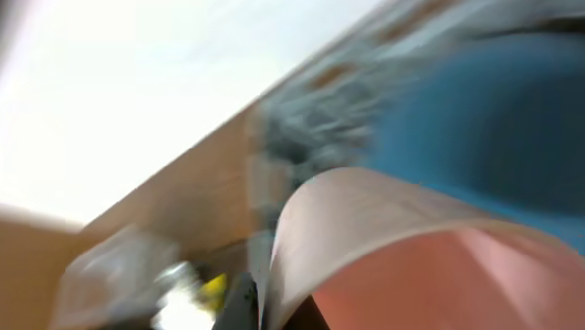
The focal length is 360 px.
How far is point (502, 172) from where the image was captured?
0.220m

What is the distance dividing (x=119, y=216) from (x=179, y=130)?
0.393 meters

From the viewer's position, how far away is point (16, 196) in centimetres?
96.8

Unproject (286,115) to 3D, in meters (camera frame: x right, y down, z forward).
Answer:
(-0.007, -0.061, 0.447)

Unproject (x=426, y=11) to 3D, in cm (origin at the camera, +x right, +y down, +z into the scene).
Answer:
(12.6, -14.4, 34.4)

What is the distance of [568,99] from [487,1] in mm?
158

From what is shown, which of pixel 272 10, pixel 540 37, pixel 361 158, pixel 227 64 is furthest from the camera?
pixel 227 64

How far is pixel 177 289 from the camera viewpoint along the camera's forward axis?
1.757 feet

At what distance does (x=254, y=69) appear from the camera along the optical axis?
58.4 centimetres

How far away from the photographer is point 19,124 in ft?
2.267

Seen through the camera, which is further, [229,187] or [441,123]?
[229,187]

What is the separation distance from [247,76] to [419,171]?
40.9cm

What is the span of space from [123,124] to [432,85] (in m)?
0.614

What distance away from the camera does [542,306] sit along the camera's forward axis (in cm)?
9.6

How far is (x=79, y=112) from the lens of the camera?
0.666 metres

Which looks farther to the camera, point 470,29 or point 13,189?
point 13,189

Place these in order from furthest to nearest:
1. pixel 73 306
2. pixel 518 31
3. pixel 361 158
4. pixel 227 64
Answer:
pixel 73 306
pixel 227 64
pixel 361 158
pixel 518 31

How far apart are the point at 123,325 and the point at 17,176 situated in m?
0.497

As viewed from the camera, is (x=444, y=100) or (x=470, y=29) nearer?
(x=444, y=100)

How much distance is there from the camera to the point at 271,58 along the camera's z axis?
0.566m

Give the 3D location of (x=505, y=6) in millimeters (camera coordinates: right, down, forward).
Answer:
(188, -140, 324)

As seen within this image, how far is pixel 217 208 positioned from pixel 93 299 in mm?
421

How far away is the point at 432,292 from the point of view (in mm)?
120
